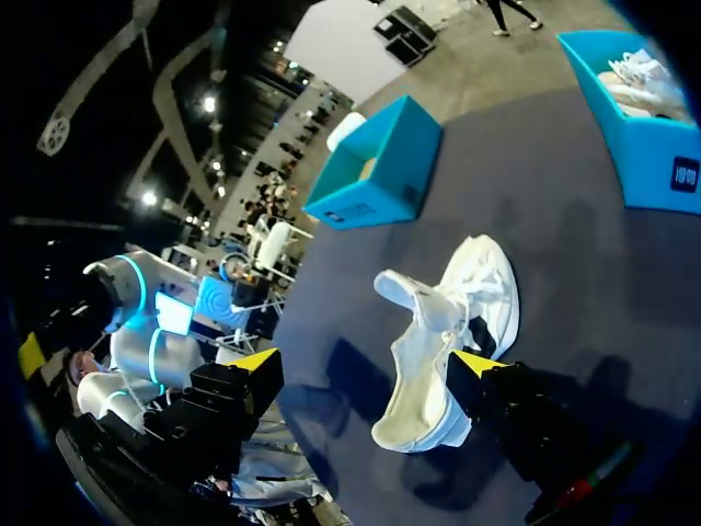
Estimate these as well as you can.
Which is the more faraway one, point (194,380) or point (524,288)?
point (524,288)
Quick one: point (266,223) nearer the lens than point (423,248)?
no
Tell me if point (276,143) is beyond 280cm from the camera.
yes
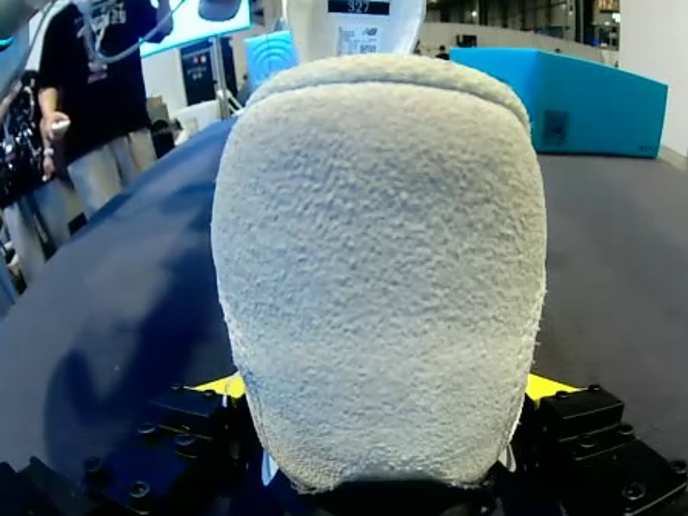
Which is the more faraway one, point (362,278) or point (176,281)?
point (176,281)
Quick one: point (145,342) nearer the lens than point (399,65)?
no
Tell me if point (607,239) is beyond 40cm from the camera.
no
